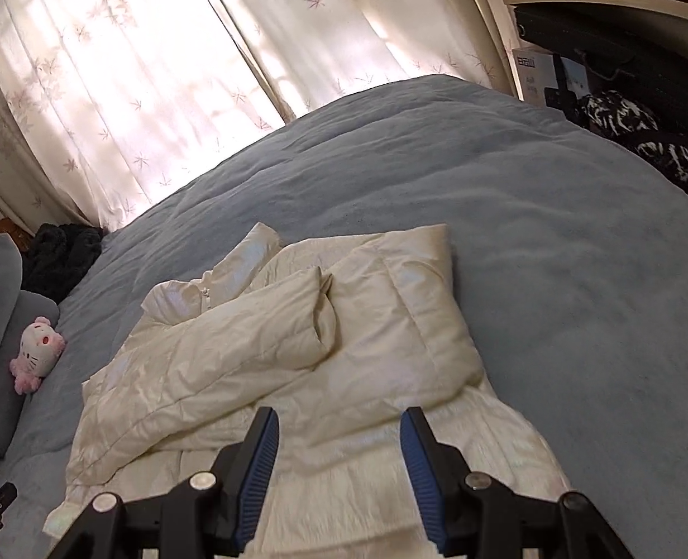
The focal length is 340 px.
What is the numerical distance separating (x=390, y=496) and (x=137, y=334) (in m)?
0.440

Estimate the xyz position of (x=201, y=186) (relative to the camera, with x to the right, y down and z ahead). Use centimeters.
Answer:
(-47.0, -32.4, 105.2)

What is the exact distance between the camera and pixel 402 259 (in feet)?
1.010

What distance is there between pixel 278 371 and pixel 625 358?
284 millimetres

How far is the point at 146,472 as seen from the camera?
0.264m

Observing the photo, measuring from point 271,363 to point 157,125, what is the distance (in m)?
1.286

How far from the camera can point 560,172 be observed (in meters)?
0.391

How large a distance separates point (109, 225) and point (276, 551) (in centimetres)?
160.5

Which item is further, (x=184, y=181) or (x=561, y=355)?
(x=184, y=181)

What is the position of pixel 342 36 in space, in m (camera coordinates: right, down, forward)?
(-0.001, -0.864, 0.986)

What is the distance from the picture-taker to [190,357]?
29.8cm

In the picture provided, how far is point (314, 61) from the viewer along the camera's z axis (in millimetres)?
1050

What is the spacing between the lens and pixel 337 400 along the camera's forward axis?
234 mm

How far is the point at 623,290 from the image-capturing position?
0.777 ft

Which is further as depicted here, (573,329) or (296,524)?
(573,329)

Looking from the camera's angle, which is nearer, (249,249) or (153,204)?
(249,249)

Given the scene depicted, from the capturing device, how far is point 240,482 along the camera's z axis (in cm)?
7.1
